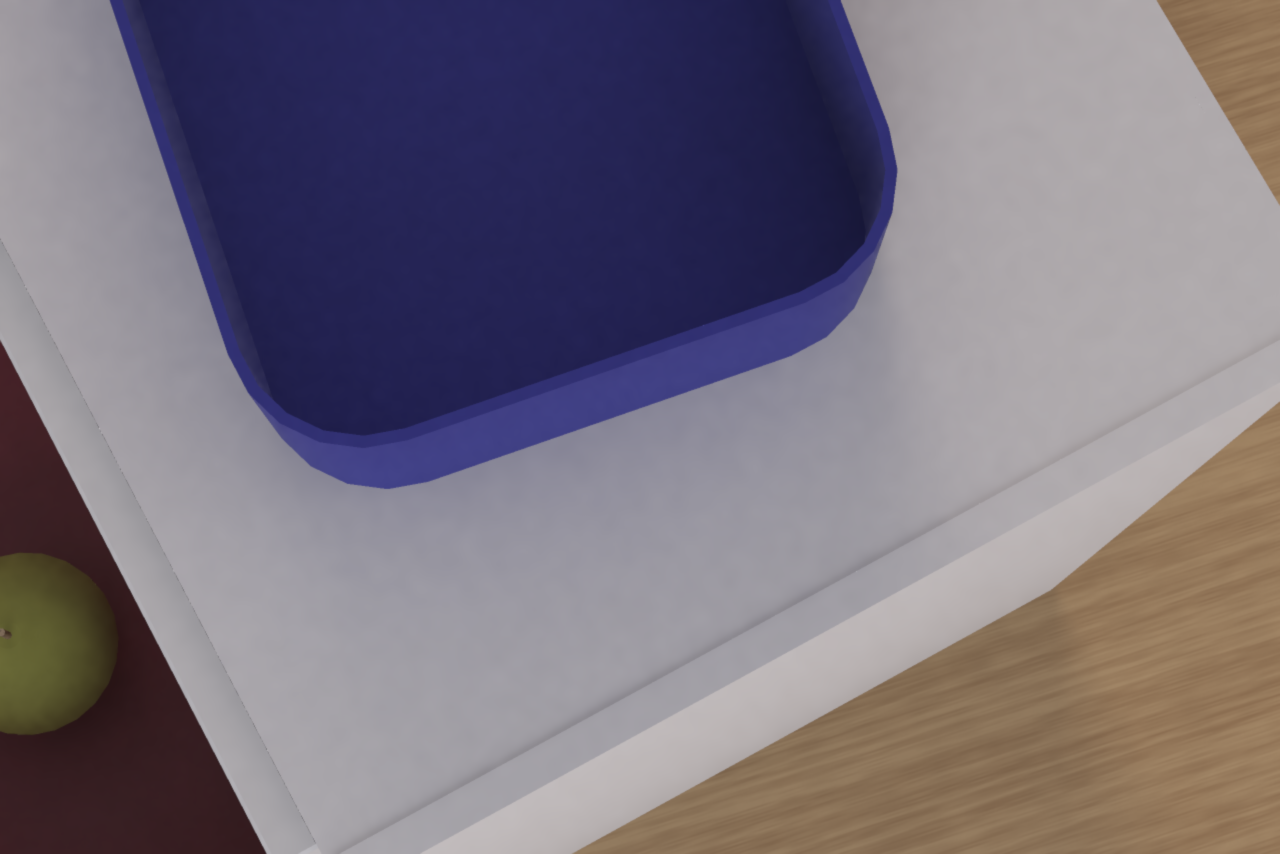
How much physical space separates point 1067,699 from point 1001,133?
1.676 feet

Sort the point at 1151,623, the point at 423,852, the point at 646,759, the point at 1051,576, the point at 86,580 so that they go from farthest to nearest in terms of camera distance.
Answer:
the point at 1151,623 > the point at 1051,576 > the point at 86,580 > the point at 646,759 > the point at 423,852

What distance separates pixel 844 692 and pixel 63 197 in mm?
450

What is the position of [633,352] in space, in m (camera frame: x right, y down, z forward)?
(-0.001, -0.016, 0.614)

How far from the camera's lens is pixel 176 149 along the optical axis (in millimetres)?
635

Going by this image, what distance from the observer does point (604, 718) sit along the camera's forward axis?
658 mm

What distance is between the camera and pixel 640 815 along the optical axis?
1142 mm

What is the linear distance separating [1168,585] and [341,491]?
0.570 m

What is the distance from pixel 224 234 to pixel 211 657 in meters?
0.099

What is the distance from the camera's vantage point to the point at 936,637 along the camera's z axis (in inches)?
39.97

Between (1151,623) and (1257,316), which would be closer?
(1257,316)

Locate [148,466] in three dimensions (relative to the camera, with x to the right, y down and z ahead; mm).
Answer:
(-114, 9, 669)

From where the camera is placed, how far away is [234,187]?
677 millimetres

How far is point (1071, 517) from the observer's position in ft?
2.452

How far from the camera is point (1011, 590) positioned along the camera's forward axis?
97.3 centimetres

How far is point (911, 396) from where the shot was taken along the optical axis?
2.202ft

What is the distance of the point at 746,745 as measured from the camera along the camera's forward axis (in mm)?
1038

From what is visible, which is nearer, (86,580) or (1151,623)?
(86,580)

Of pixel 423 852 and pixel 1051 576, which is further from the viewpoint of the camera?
pixel 1051 576

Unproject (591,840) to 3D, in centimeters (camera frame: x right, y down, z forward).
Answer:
(-1.9, 16.0, 112.0)

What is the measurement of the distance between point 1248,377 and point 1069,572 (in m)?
0.425

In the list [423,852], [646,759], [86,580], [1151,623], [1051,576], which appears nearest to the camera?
[423,852]

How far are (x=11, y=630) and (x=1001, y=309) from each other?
1.292ft
